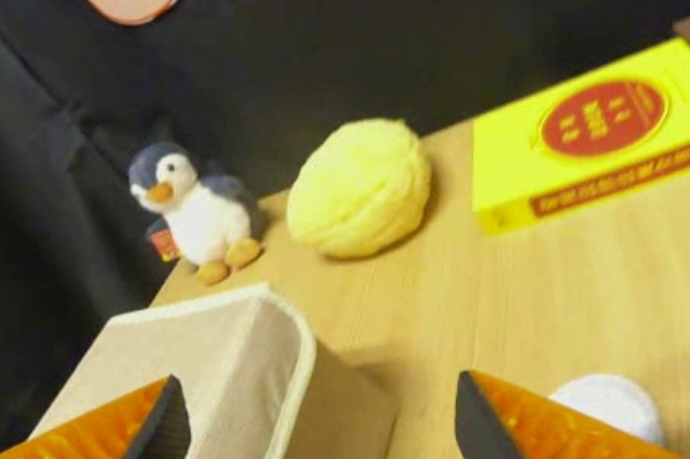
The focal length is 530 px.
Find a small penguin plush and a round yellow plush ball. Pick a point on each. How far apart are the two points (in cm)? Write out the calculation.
Small penguin plush: pixel (209, 209), depth ≈ 69.6 cm
Round yellow plush ball: pixel (359, 189), depth ≈ 52.4 cm
Offset across the image ≈ 19.0 cm
Depth offset = 69.6 - 52.4 = 17.2 cm
Distance = √(offset across the image² + depth offset²) = √(19.0² + 17.2²) = 25.6 cm
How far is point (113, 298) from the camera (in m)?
1.12
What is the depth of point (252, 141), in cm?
97.1
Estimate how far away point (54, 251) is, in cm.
108.6
